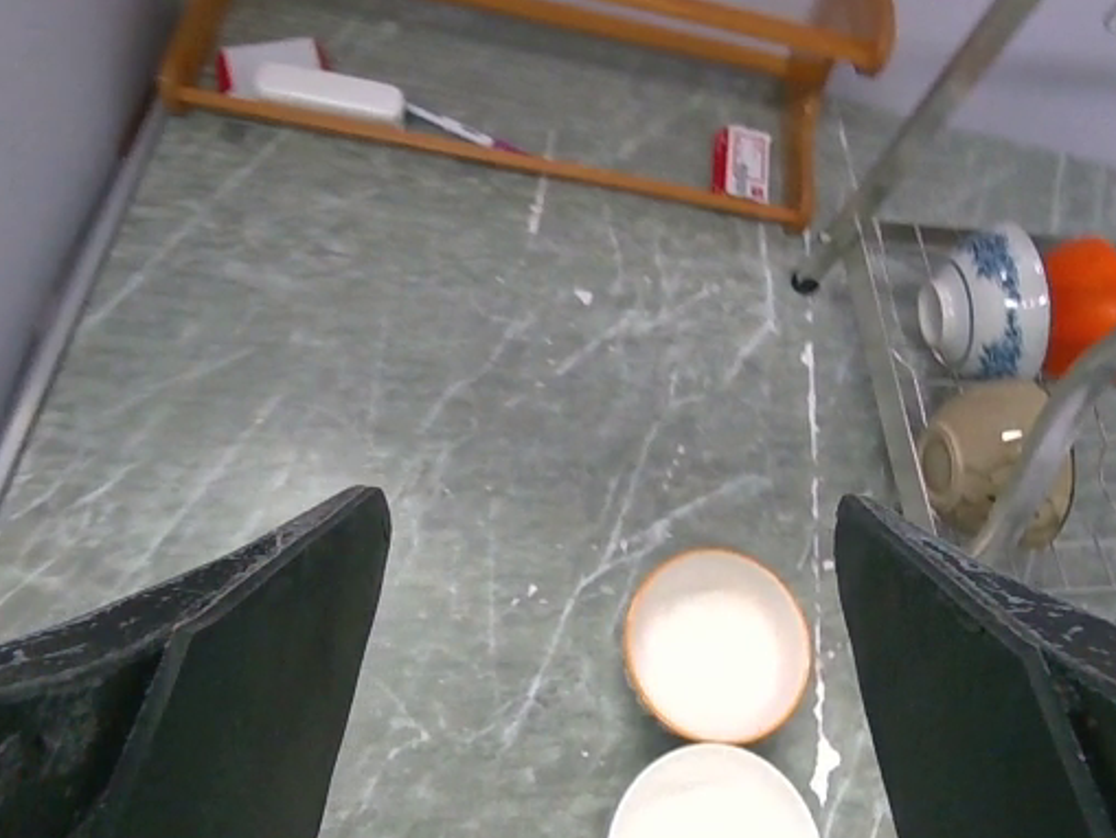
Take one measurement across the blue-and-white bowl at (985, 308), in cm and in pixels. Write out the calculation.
True size ≈ 8.7 cm
Opposite edges: (919, 301), (1049, 301)
Size in the image = 1049 - 919 = 130 px
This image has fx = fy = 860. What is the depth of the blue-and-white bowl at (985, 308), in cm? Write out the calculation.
Depth = focal length × true size / size in the image = 860 × 8.7 / 130 = 57.6 cm
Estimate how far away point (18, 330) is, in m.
0.534
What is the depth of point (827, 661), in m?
0.562
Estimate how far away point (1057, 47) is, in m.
0.736
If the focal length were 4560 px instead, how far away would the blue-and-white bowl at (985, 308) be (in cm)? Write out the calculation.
Depth = focal length × true size / size in the image = 4560 × 8.7 / 130 = 305.2 cm
